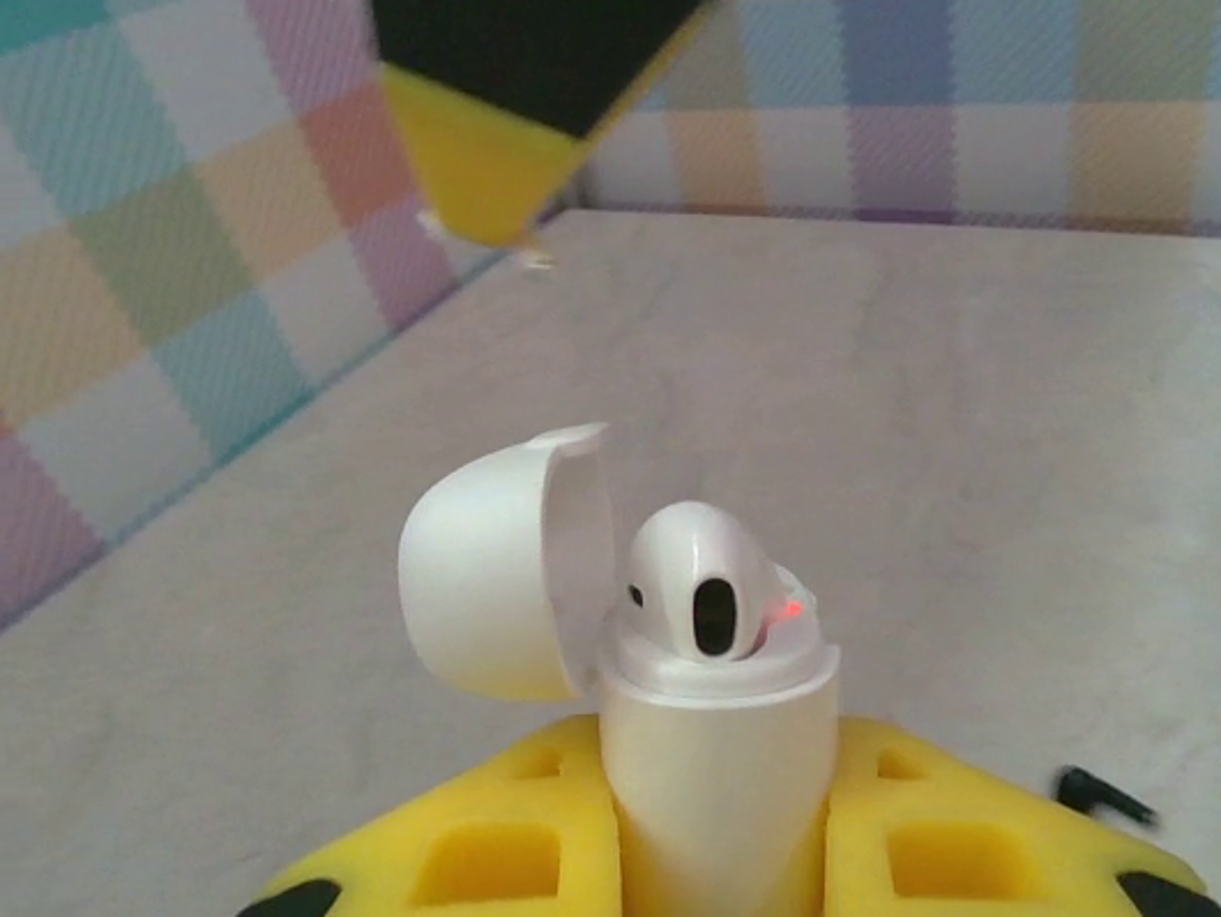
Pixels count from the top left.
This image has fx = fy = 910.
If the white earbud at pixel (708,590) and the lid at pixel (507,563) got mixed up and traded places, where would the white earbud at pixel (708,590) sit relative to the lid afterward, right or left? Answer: Left.
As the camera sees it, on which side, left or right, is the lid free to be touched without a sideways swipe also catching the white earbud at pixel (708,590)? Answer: Left.
